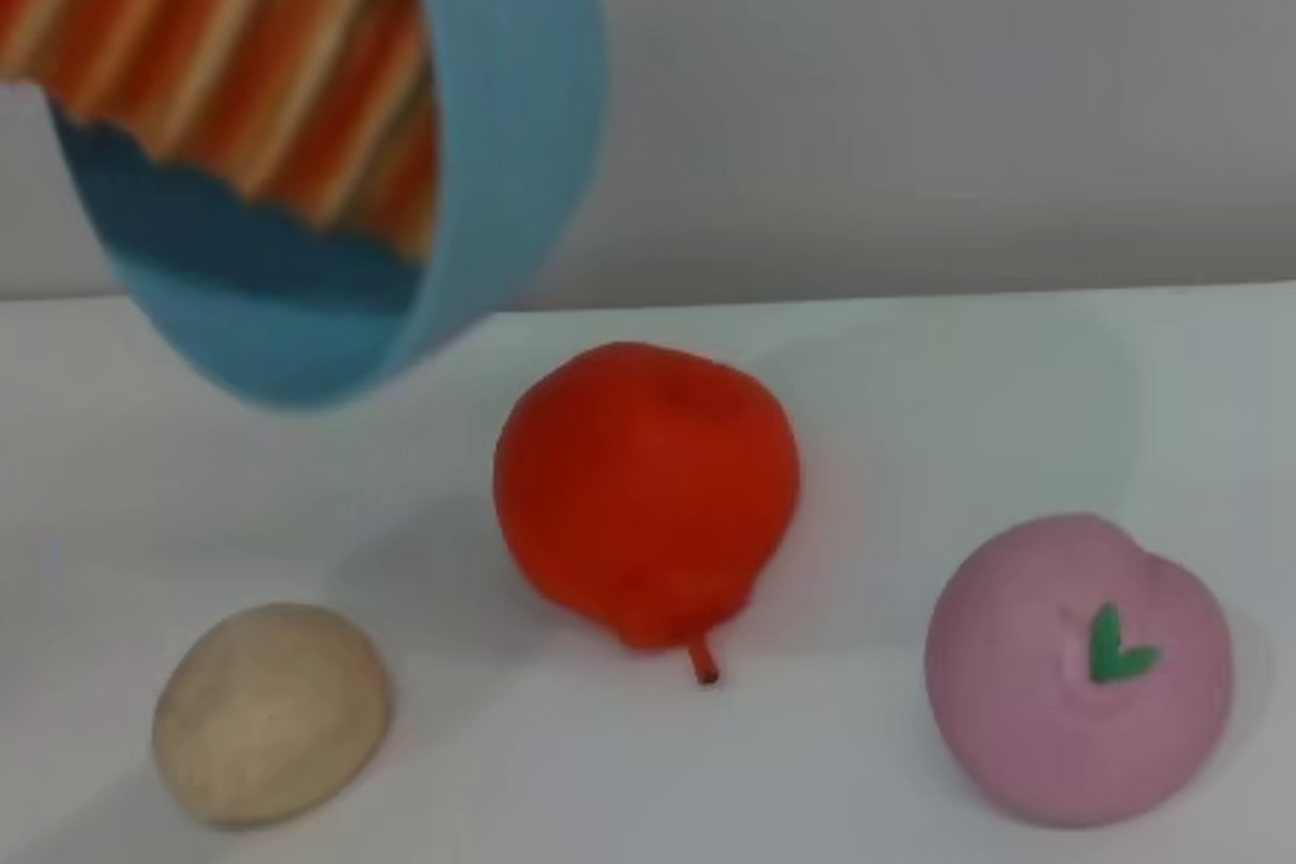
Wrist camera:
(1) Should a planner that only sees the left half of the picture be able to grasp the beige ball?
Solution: yes
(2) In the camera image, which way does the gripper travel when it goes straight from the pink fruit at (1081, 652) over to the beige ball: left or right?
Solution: left
